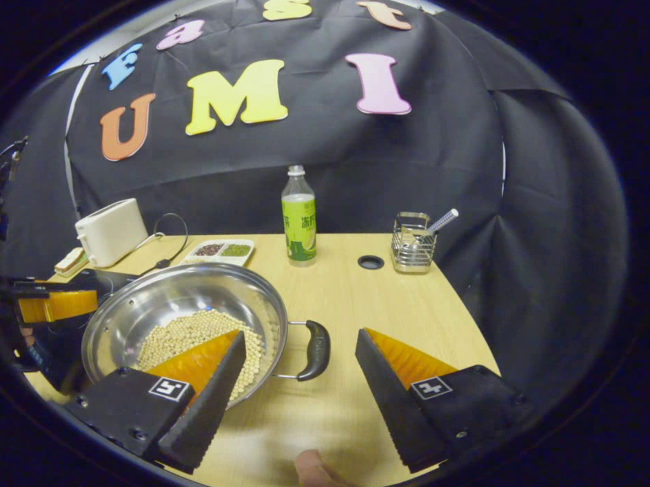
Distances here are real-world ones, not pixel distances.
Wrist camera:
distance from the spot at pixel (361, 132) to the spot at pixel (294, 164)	23.7 centimeters
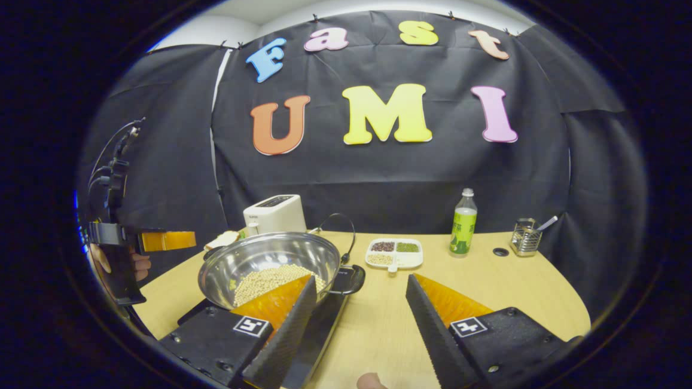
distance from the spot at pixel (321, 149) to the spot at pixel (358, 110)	24.7 centimeters
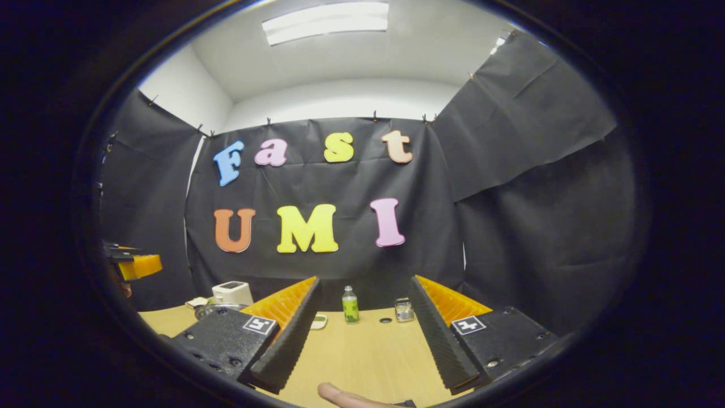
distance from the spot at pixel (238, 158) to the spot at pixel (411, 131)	127.7 centimeters
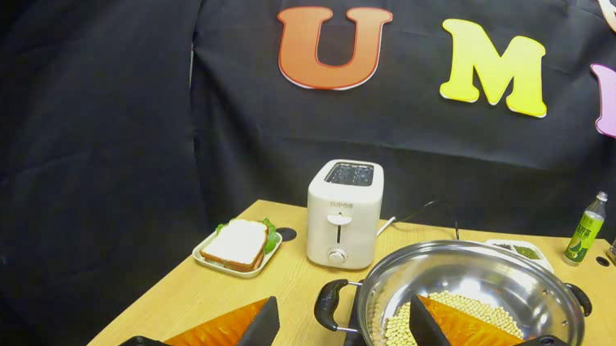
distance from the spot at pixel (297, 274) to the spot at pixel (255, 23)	72.4 centimeters
